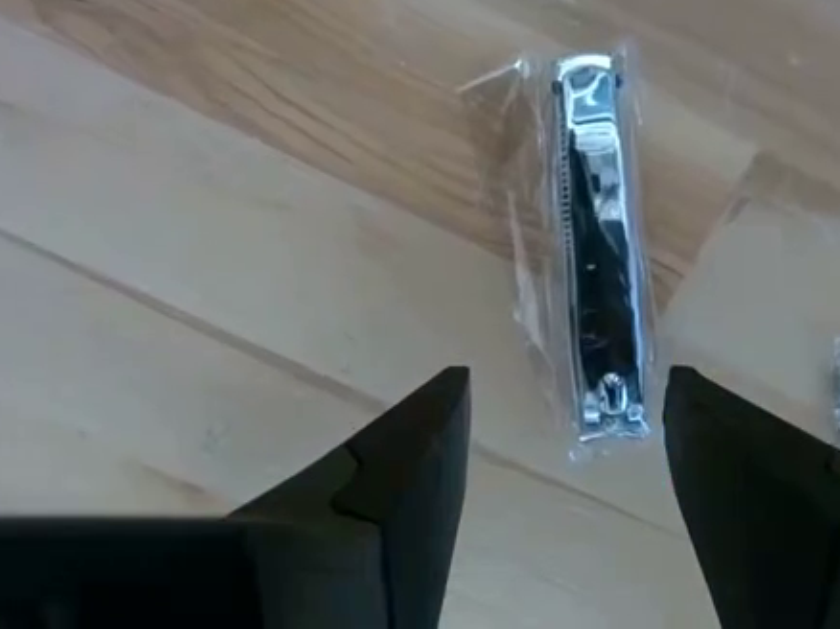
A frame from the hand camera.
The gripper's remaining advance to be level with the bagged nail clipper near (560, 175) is 3.0 cm.
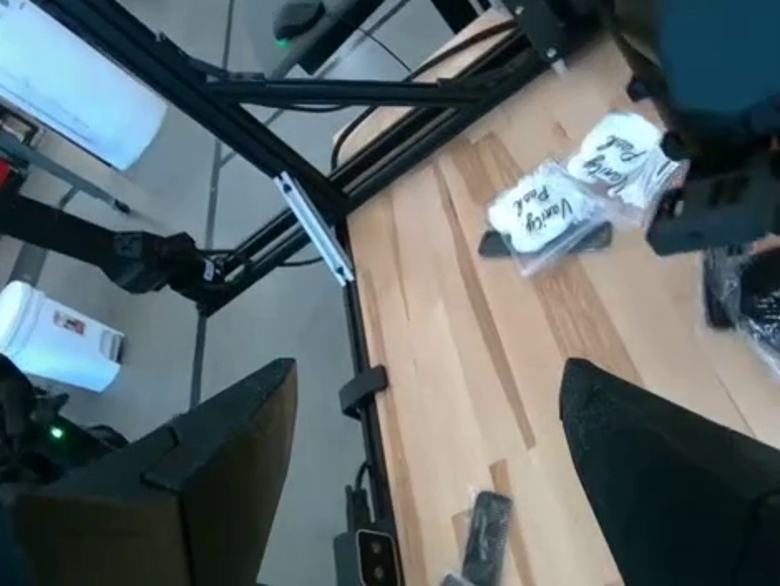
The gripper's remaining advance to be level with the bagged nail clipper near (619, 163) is 36.2 cm.
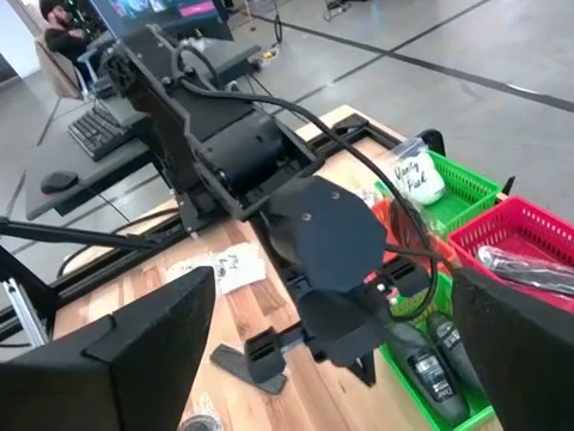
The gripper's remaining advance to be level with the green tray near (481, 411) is 19.1 cm.
